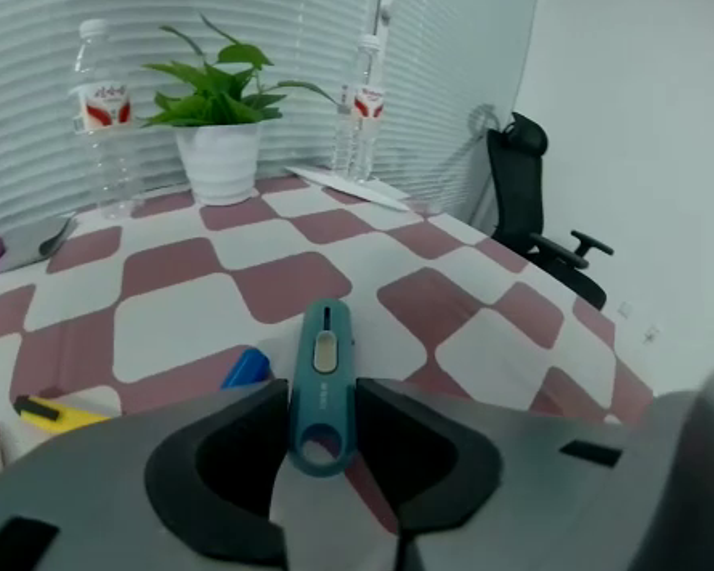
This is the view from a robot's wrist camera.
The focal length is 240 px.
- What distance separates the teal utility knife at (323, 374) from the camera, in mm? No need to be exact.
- Approximately 109 millimeters.
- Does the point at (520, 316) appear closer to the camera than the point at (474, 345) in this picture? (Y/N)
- N.
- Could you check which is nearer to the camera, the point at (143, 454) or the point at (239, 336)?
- The point at (143, 454).
